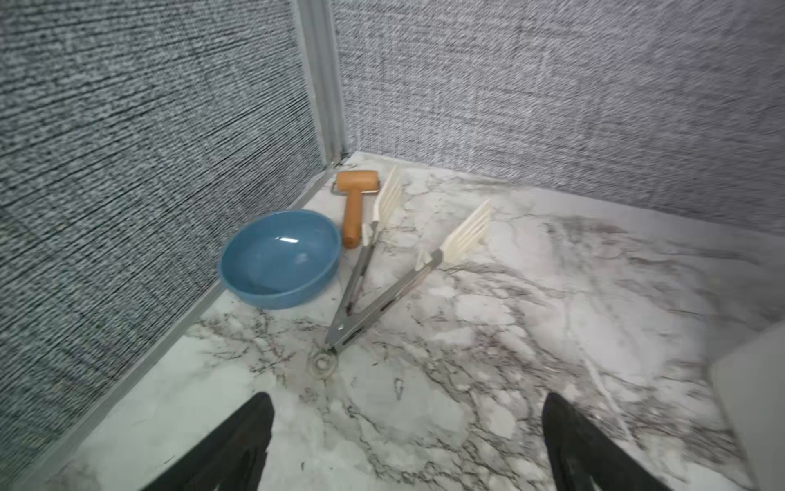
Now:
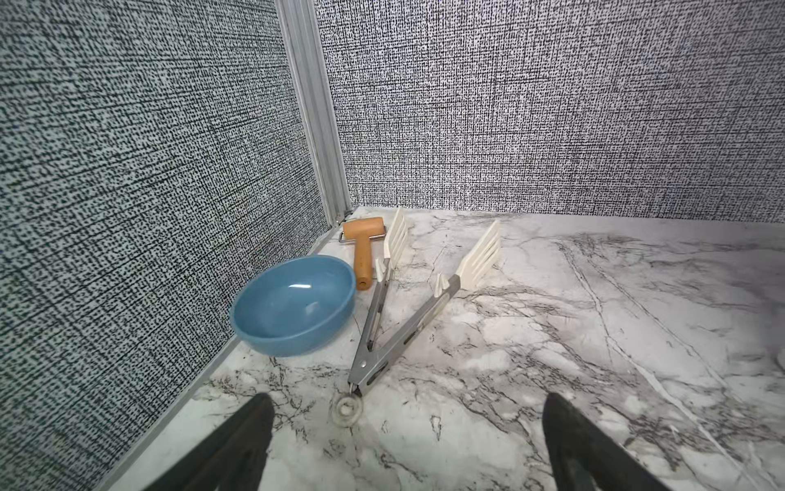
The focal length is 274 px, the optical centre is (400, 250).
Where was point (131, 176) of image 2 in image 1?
[107, 108]
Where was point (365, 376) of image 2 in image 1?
[341, 338]
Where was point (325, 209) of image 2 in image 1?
[321, 148]
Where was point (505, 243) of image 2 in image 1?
[496, 217]
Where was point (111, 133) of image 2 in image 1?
[77, 57]
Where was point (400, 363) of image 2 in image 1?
[375, 327]
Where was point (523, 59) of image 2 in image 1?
[555, 8]
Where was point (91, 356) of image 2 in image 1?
[87, 288]
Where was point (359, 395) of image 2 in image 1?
[335, 353]
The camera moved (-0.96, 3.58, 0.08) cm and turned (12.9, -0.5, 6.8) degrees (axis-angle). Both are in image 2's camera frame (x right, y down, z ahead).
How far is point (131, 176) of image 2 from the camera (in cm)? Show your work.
Same point in image 1: (107, 108)
Lens distortion: small, but non-square pixels can throw off triangulation
Estimated depth ≈ 25.3 cm
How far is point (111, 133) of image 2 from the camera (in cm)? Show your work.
Same point in image 1: (77, 57)
Lens distortion: small, but non-square pixels can throw off triangulation
Estimated depth ≈ 23.8 cm
